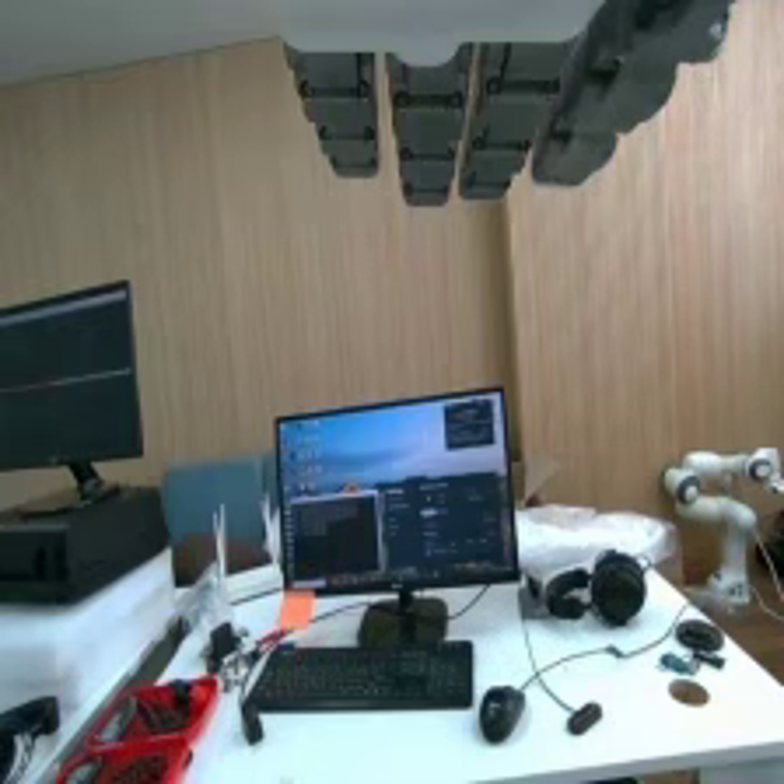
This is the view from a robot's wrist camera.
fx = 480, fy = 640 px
> Does a band rising from the image's bottom edge touch the black mouse before it touches the monitor?
yes
> If a level laser beam moves downward across the image from its top, which of the black mouse or the monitor does it cross first?
the monitor
